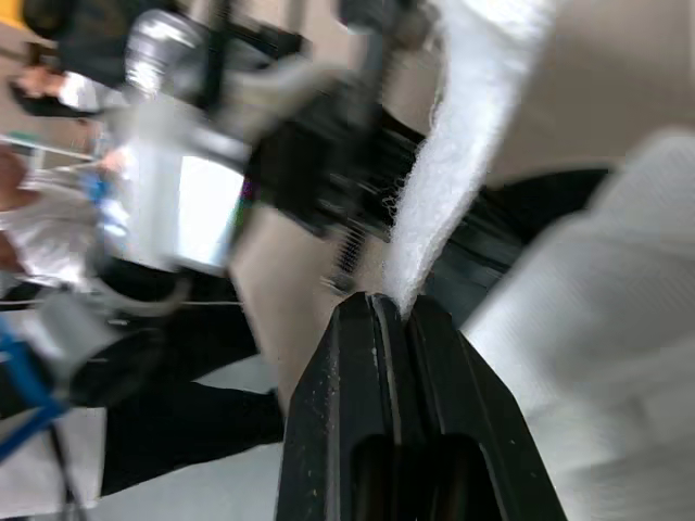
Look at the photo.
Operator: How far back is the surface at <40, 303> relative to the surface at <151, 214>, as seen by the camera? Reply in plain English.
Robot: The distance from the camera to the surface at <40, 303> minus the distance to the surface at <151, 214> comes out to 13.7 centimeters.
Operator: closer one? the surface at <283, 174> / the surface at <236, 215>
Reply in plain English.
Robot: Between the surface at <283, 174> and the surface at <236, 215>, the one more in the foreground is the surface at <236, 215>.
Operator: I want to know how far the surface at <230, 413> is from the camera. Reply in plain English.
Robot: The depth of the surface at <230, 413> is 85.1 centimeters.
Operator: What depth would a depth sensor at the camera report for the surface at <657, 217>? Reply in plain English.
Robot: The surface at <657, 217> has a depth from the camera of 10.6 centimeters.
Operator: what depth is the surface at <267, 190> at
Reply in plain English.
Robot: The camera is separated from the surface at <267, 190> by 15.1 centimeters.
